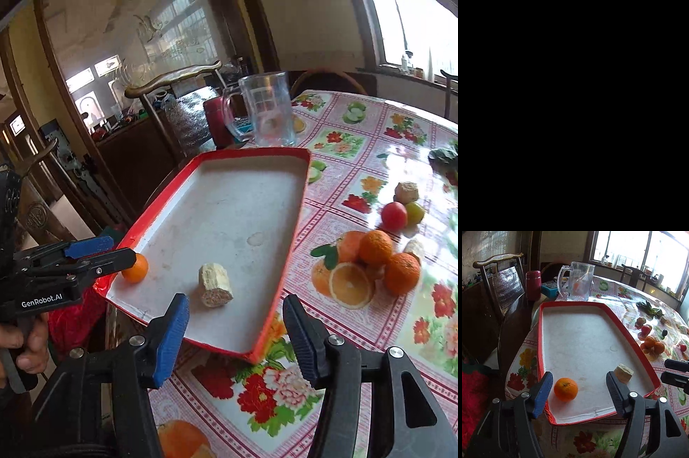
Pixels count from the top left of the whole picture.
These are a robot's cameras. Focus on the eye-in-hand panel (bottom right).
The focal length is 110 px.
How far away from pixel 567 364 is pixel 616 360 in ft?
0.338

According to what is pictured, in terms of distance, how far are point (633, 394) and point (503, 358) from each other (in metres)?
0.268

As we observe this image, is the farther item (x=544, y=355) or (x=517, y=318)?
(x=517, y=318)

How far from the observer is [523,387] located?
16.0 centimetres

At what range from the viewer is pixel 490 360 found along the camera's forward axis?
0.889m

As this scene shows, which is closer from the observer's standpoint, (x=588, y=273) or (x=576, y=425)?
(x=576, y=425)

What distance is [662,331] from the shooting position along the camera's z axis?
320 mm

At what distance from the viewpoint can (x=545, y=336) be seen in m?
0.236

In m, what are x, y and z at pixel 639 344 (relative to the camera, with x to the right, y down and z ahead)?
(0.176, 0.000, 0.261)

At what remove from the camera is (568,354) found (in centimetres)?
21.0

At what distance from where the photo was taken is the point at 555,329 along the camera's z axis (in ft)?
0.842

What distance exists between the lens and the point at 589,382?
0.175 metres

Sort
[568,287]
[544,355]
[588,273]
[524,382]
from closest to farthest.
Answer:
[524,382] → [544,355] → [588,273] → [568,287]

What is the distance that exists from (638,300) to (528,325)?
1.783 feet

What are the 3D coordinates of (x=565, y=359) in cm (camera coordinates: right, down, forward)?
(-1.9, 2.8, 20.2)

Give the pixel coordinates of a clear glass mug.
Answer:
[577, 281]

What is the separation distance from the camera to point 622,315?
1.174 ft

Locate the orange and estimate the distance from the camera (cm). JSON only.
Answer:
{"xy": [565, 389], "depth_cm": 13.6}

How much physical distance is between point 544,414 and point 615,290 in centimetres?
56.8

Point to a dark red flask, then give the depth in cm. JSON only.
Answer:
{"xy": [533, 285], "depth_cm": 37.7}
